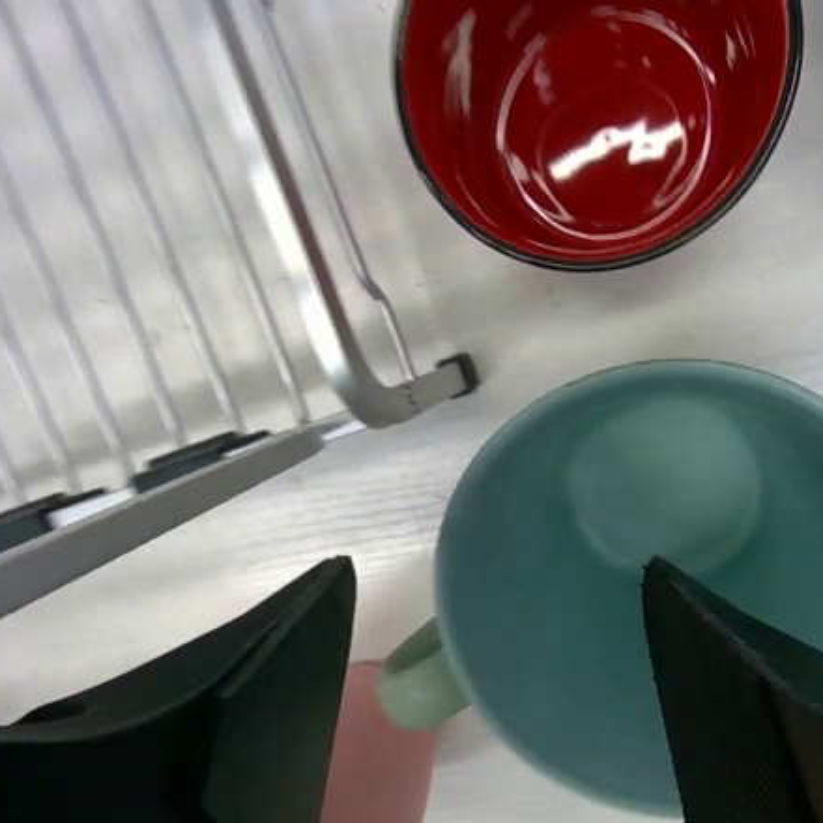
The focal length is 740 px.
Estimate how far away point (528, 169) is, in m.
0.241
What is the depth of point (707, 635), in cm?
9.5
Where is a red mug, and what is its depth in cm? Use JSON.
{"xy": [588, 131], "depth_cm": 23.6}
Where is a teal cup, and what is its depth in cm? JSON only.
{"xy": [717, 468], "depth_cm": 25.2}
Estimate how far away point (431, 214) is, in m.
0.258
